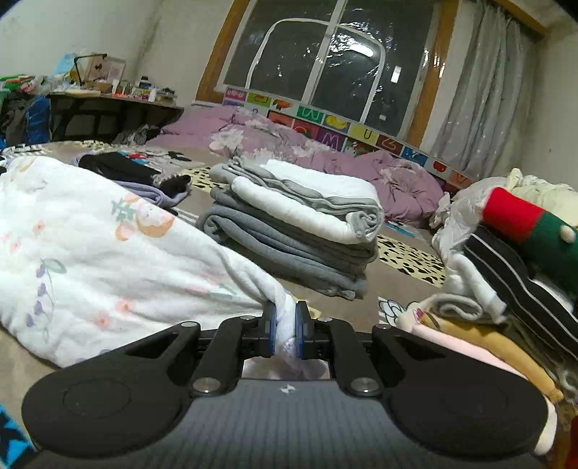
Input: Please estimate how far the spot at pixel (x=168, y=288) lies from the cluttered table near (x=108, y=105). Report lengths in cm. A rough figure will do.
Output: Close to 223 cm.
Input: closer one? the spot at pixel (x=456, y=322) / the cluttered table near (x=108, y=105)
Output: Should be the spot at pixel (x=456, y=322).
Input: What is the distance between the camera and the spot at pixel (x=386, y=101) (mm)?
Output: 1405 mm or so.
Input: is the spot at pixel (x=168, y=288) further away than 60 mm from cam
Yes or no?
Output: Yes.
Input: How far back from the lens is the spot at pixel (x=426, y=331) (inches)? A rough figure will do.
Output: Somewhere near 8 in.
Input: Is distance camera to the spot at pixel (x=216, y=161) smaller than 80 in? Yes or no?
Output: Yes.
